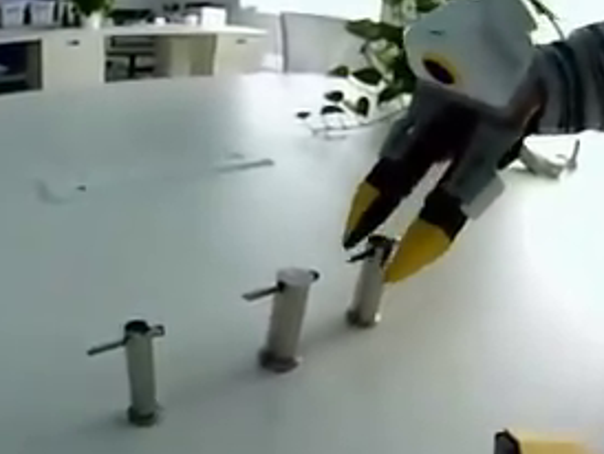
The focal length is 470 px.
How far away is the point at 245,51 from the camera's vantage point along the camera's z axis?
3.27m

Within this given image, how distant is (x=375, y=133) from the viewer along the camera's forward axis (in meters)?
0.85

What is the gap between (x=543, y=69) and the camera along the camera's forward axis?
0.26 metres

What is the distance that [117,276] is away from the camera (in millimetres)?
338

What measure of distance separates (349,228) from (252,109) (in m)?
0.62

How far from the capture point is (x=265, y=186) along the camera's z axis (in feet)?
1.77

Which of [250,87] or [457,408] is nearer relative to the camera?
[457,408]

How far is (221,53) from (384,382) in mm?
3221

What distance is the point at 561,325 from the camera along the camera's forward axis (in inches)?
14.54

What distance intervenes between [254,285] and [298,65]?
4.888 ft

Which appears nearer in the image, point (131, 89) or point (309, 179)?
point (309, 179)

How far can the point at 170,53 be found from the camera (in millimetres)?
3328

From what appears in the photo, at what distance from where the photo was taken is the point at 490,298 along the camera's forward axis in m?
0.39

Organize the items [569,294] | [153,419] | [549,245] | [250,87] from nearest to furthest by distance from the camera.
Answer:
[153,419] → [569,294] → [549,245] → [250,87]

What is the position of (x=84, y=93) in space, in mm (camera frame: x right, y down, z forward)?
(-452, -289, 889)

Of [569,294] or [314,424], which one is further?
[569,294]

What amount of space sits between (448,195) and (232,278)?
175mm

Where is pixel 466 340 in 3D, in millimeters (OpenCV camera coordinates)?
(127, 84, 334)

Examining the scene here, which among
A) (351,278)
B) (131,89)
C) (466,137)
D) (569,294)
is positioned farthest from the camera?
(131,89)

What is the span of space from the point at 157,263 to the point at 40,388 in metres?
0.16

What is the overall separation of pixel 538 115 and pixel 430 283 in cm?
18.0

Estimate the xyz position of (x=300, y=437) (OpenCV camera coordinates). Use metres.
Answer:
(0.002, 0.113, 0.235)

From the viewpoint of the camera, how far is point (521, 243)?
509 millimetres
